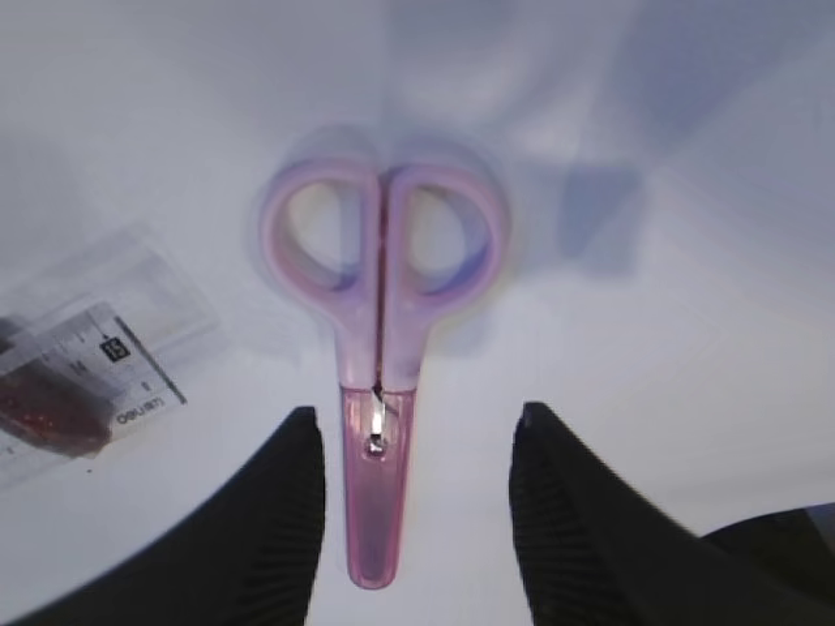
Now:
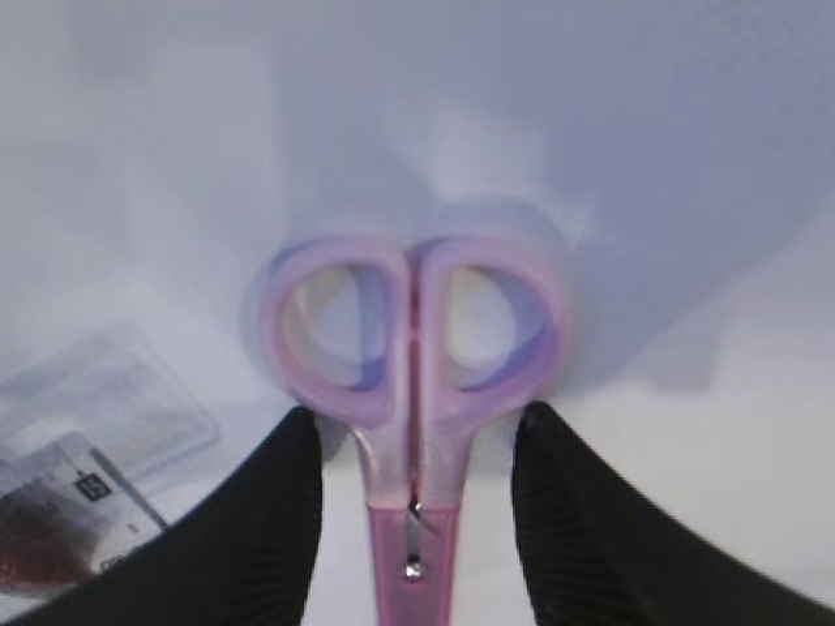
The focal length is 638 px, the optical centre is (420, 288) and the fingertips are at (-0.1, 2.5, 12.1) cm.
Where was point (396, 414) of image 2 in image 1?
[366, 309]
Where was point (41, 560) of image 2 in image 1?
[68, 414]
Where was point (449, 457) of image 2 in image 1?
[408, 347]
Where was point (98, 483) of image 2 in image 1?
[119, 346]
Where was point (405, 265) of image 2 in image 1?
[377, 185]
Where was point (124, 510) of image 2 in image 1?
[140, 370]
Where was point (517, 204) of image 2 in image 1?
[466, 135]
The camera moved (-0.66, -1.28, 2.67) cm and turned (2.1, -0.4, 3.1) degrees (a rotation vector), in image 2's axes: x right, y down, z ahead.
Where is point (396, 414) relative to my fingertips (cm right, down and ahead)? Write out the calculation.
In image 1: (366, 309)
Lens distortion: small
With the camera's turn undone = (366, 309) rotated by (-2.1, 0.4, -3.1) degrees = (372, 335)
Shift in y = 335 - 414 = -79 px
Pixels from centre = 335 - 288 = 47 px
Depth = (focal length * move down - pixels from centre * move ahead) / shift = (638 * (-1.28) - 47 * 2.67) / (-79) = (-816.64 - 125.49) / (-79) = -942.13 / (-79) = 11.9 cm
Right of the camera = (x - centre x) * depth / focal length = (396 - 420) * 11.9 / 638 = -0.4 cm
Down from the camera = (y - centre y) * depth / focal length = (414 - 288) * 11.9 / 638 = 2.4 cm
Offset = (right, down, depth) - fingertips = (-0.4, 2.4, 11.9) - (-0.1, 2.5, 12.1) = (-0.3, -0.1, -0.2) cm
Is that point where the fingertips would close? yes
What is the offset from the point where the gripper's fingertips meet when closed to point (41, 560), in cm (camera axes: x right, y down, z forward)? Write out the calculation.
In image 1: (68, 414)
Lens distortion: small
With the camera's turn undone = (68, 414) rotated by (-2.1, 0.4, -3.1) degrees = (79, 457)
Shift in y = 457 - 560 = -103 px
Pixels from centre = 457 - 288 = 169 px
Depth = (focal length * move down - pixels from centre * move ahead) / shift = (638 * (-1.28) - 169 * 2.67) / (-103) = (-816.64 - 451.23) / (-103) = -1267.87 / (-103) = 12.3 cm
Right of the camera = (x - centre x) * depth / focal length = (41 - 420) * 12.3 / 638 = -7.3 cm
Down from the camera = (y - centre y) * depth / focal length = (560 - 288) * 12.3 / 638 = 5.2 cm
Offset = (right, down, depth) - fingertips = (-7.3, 5.2, 12.3) - (-0.1, 2.5, 12.1) = (-7.2, 2.7, 0.2) cm
Is that point where the fingertips would close? no
